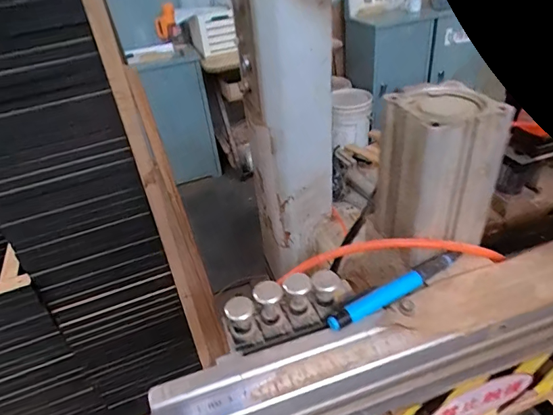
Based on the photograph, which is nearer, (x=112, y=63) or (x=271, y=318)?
(x=271, y=318)

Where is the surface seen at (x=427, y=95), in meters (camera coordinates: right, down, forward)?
(0.113, -0.084, 0.312)

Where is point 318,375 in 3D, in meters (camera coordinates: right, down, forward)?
(0.028, 0.110, 0.273)

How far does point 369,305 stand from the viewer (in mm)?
296

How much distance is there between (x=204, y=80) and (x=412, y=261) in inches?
106.76

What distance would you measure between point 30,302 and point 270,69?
21.35 inches

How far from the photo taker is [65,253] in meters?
0.610

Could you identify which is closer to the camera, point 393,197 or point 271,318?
point 271,318

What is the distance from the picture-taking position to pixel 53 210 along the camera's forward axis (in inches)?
22.25

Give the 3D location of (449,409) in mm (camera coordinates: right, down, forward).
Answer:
(150, 175, 360)

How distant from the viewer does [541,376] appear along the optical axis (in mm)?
385

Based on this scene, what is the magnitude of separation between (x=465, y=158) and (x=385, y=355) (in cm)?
14.4

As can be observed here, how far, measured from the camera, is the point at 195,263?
2.233 feet

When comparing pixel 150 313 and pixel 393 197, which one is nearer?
pixel 393 197

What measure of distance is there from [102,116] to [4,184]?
0.492 ft

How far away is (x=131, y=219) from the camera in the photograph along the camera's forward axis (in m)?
0.609

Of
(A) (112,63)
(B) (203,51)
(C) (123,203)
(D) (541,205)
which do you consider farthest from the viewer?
(B) (203,51)

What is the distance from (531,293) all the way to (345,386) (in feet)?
0.493

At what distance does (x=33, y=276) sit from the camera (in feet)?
2.023

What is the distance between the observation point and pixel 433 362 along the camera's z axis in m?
0.307

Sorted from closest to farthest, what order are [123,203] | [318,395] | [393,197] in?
[318,395] → [393,197] → [123,203]

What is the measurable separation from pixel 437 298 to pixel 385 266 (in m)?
0.079

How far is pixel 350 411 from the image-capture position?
30.6 cm
